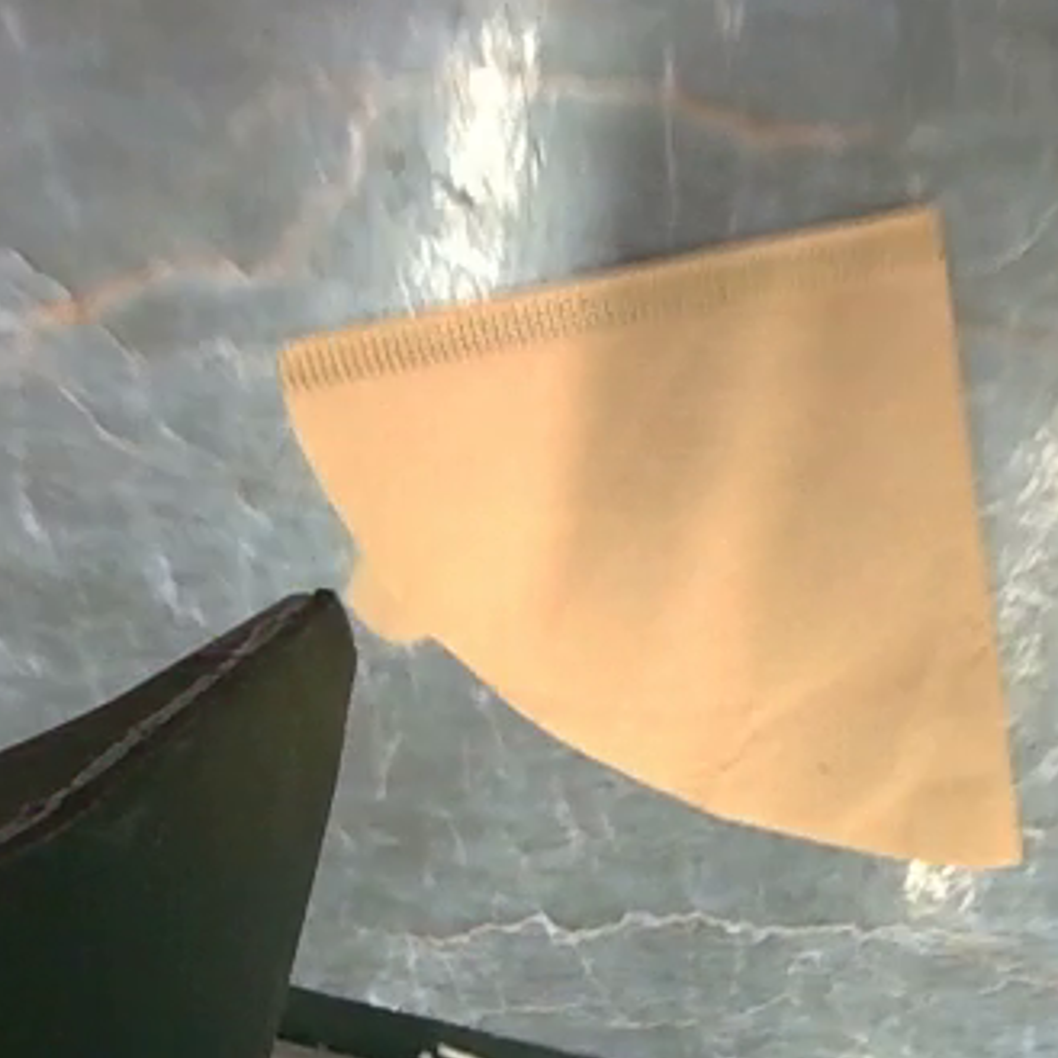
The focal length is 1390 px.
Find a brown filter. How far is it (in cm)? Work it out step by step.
Pixel: (641, 455)
Edges: (607, 274), (677, 796)
Span in pixels = √((677 - 607)² + (796 - 274)²) = 527 px
Actual span ≈ 9.7 cm
Depth = focal length · actual span / span in pixels = 1390 · 9.7 / 527 = 25.6 cm
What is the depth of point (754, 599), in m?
0.247
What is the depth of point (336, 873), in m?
0.263
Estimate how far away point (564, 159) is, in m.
0.229
